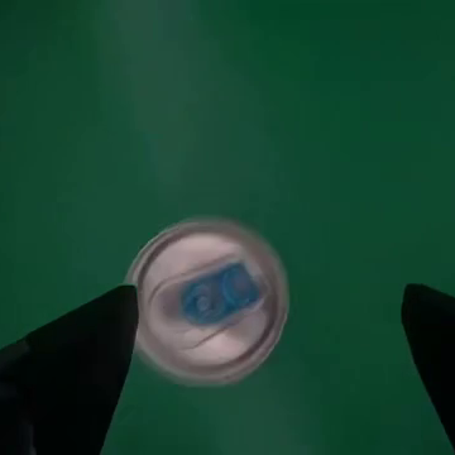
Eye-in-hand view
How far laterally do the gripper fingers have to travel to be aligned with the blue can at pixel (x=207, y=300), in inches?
0.8 to the left
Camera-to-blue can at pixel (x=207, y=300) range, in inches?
10.5
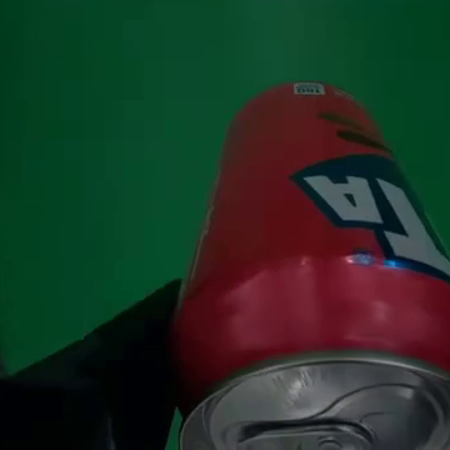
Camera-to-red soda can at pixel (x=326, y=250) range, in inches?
2.8
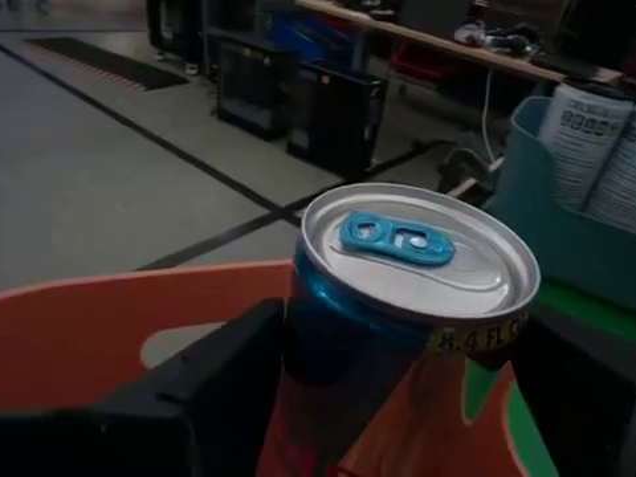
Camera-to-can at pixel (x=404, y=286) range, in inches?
3.4
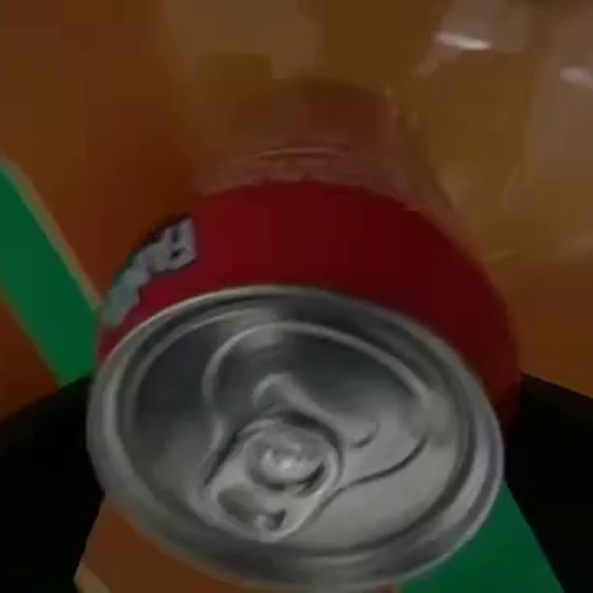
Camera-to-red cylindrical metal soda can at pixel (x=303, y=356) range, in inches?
2.9
